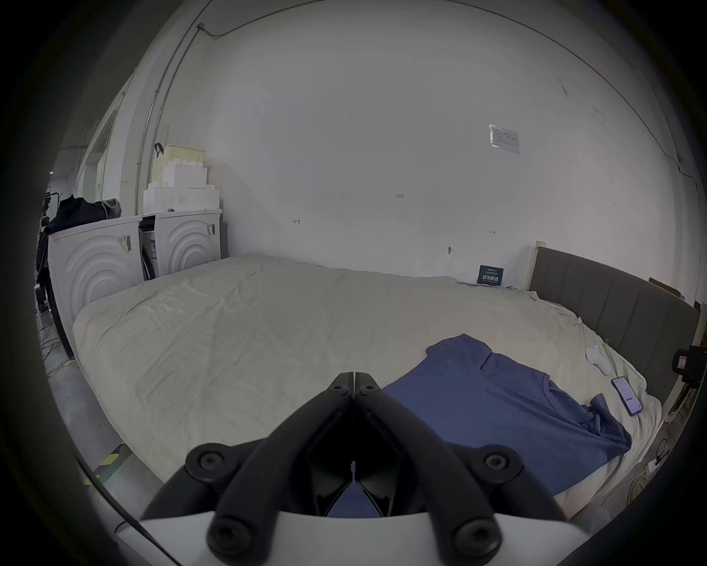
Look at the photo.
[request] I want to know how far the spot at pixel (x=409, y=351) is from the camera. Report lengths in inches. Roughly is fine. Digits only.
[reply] 18
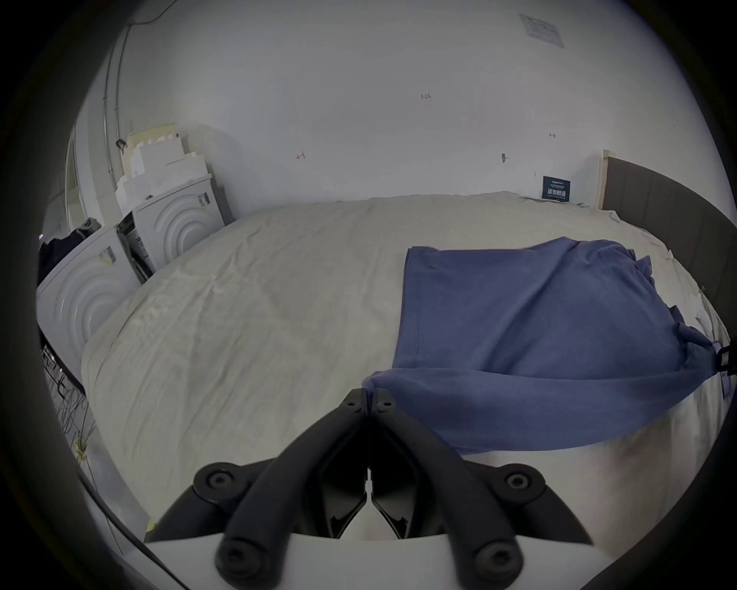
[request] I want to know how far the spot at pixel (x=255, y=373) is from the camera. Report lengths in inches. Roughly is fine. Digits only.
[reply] 9
